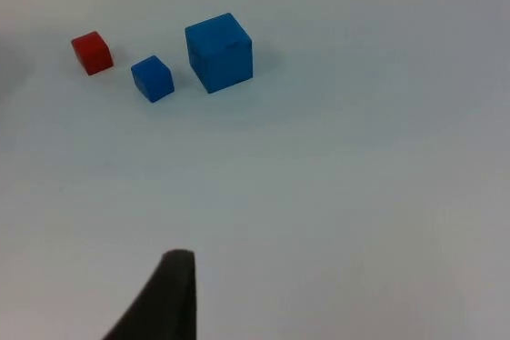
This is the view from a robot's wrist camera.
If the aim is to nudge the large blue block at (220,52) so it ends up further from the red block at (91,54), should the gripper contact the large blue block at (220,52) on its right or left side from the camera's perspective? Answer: left
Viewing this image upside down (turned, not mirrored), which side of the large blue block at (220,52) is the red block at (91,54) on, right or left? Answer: right
